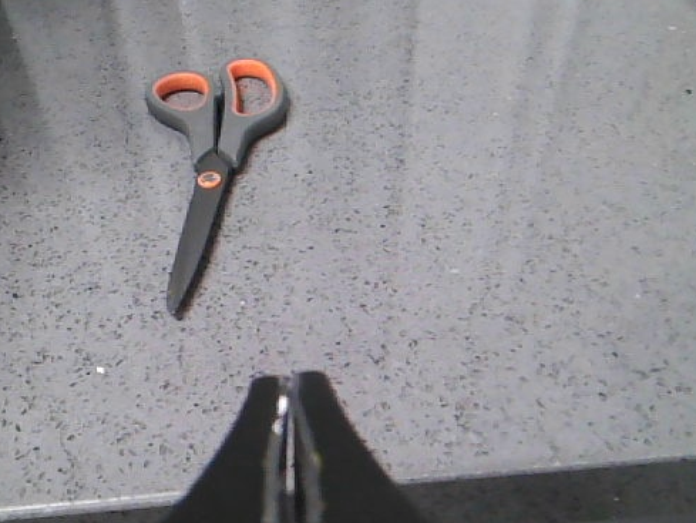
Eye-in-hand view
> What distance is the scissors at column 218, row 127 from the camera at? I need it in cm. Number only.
37.0
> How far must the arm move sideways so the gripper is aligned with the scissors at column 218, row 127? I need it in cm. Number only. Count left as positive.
+3.4
